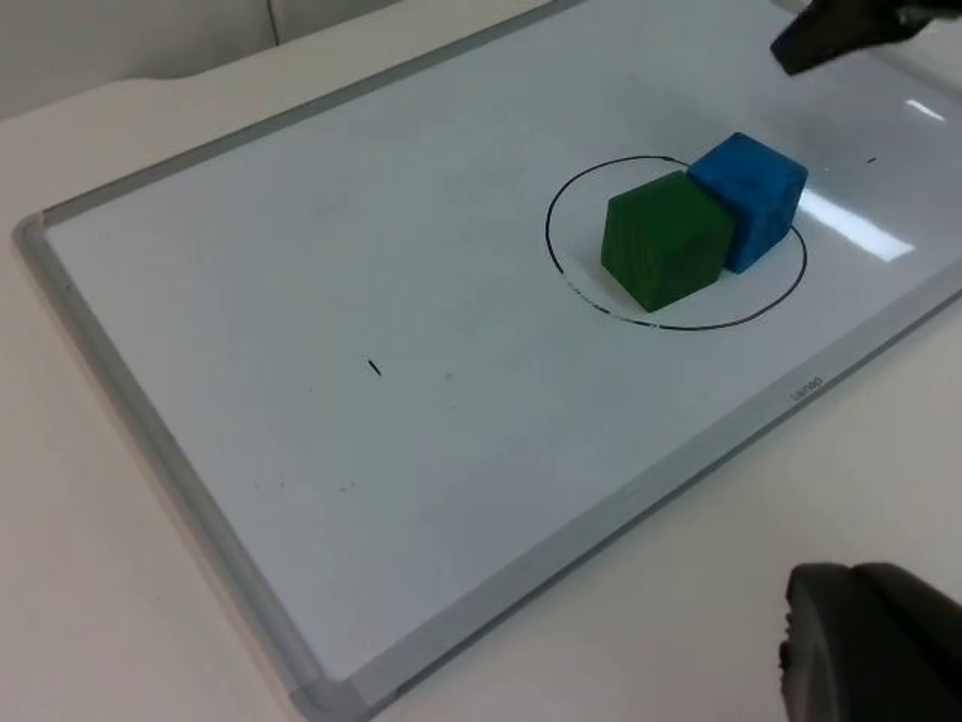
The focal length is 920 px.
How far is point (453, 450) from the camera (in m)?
0.463
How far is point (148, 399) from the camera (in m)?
0.489
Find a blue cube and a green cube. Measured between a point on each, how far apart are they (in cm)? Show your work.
Blue cube: pixel (752, 194), depth ≈ 50.4 cm
Green cube: pixel (665, 242), depth ≈ 48.3 cm
Difference across the image ≈ 5.9 cm
Depth difference = 50.4 - 48.3 = 2.1 cm
Straight-line distance = √(difference across the image² + depth difference²) = √(5.9² + 2.1²) = 6.3 cm
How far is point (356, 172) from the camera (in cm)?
60.8
